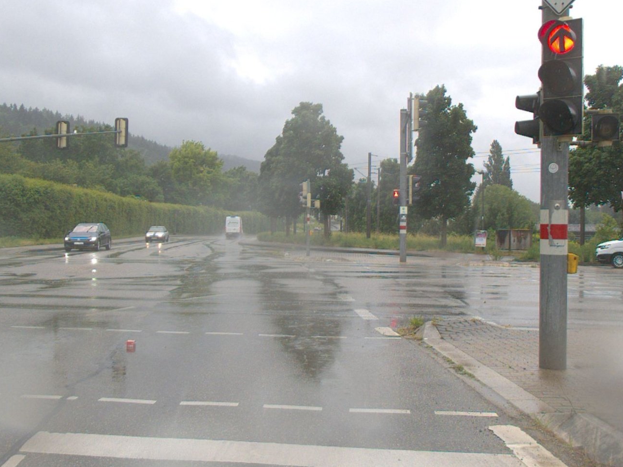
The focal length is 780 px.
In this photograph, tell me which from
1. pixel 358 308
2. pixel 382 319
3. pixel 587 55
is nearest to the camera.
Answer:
pixel 587 55

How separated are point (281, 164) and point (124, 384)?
46641 millimetres

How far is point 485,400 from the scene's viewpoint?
6.75 meters

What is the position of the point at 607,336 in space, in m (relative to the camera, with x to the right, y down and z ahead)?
(4.01, 1.34, 10.90)

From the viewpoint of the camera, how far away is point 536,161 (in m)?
8.35

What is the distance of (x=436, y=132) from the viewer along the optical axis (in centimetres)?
4566

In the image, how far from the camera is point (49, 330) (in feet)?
34.1

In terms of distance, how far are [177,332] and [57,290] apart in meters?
6.78

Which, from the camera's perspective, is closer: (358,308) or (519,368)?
(519,368)

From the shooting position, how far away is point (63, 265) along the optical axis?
25.7 meters

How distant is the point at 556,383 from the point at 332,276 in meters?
14.4

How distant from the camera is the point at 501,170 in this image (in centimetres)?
846

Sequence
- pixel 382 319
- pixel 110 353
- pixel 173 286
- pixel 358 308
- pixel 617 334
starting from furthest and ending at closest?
pixel 173 286 > pixel 358 308 > pixel 382 319 > pixel 617 334 > pixel 110 353

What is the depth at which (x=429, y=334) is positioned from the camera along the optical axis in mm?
10421

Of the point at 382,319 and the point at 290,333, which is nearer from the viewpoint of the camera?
the point at 290,333

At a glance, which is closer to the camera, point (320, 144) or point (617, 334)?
point (617, 334)

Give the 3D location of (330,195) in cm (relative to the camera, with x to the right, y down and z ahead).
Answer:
(127, -248, 5324)

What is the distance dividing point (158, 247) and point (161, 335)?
59009mm

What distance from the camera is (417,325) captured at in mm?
11440

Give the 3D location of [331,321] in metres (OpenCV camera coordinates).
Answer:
(0.30, 1.27, 11.90)

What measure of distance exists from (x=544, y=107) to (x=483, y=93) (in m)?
0.71

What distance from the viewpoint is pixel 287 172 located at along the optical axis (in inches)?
2108

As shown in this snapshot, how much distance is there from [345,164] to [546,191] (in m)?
48.1
